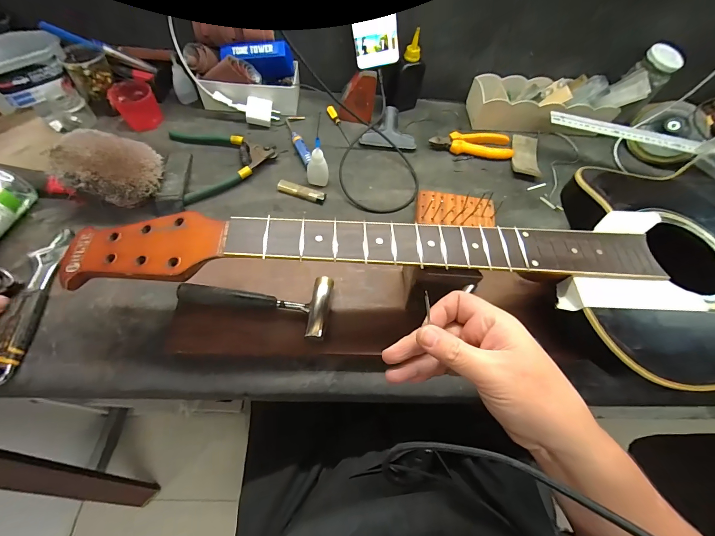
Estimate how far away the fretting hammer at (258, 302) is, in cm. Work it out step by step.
Opposite edges: (178, 301), (331, 301)
Actual size across the line of sight ≈ 18.6 cm
Apparent size = 331 − 178 = 153 px
Focal length ≈ 320 px
Depth = focal length × actual size ÷ apparent size = 320 × 18.6 ÷ 153 = 38.9 cm
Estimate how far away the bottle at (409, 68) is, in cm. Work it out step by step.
Opposite edges: (420, 27), (400, 110)
Actual size across the line of sight ≈ 16.3 cm
Apparent size = √((420 − 400)² + (110 − 27)²) = 85 px
Depth = focal length × actual size ÷ apparent size = 320 × 16.3 ÷ 85 = 61.4 cm
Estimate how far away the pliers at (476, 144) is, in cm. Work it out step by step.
Opposite edges: (429, 139), (514, 150)
Actual size across the line of sight ≈ 16.3 cm
Apparent size = √((514 − 429)² + (150 − 139)²) = 86 px
Depth = focal length × actual size ÷ apparent size = 320 × 16.3 ÷ 86 = 60.7 cm
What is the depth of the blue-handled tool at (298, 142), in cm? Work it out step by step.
Opposite edges: (285, 120), (309, 162)
Actual size across the line of sight ≈ 8.6 cm
Apparent size = √((309 − 285)² + (162 − 120)²) = 48 px
Depth = focal length × actual size ÷ apparent size = 320 × 8.6 ÷ 48 = 57.3 cm
